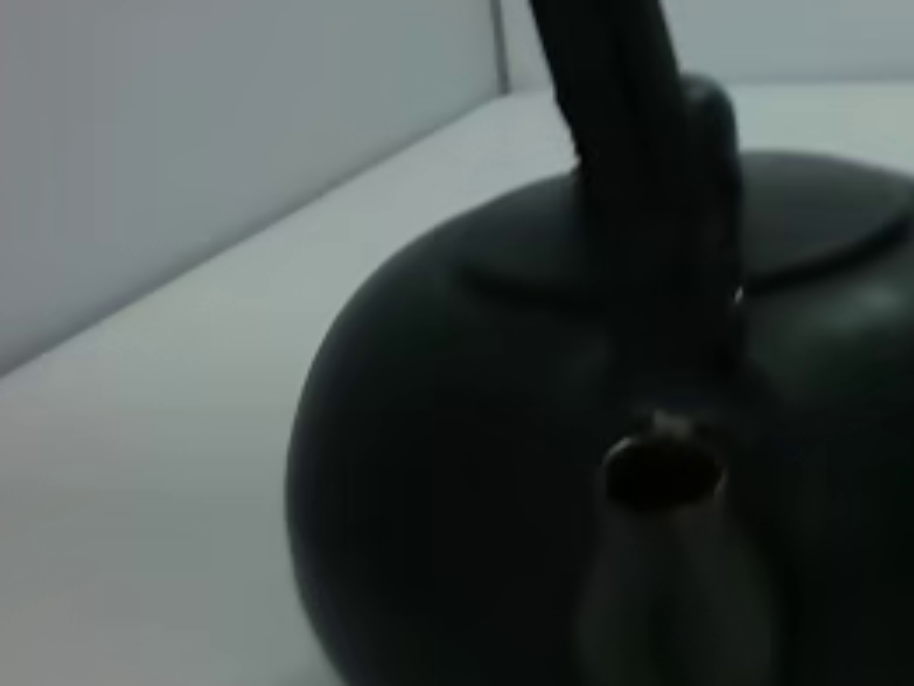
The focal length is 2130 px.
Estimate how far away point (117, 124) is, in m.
0.629
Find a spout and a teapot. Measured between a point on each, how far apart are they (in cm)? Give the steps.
Spout: pixel (674, 610), depth: about 26.9 cm
Teapot: pixel (705, 460), depth: about 25.0 cm
Offset across the image: about 2.0 cm
Depth offset = 26.9 - 25.0 = 1.9 cm
Distance = sqrt(offset across the image^2 + depth offset^2) = sqrt(2.0^2 + 1.9^2) = 2.8 cm
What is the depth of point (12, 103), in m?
0.585
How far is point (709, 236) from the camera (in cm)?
29.9
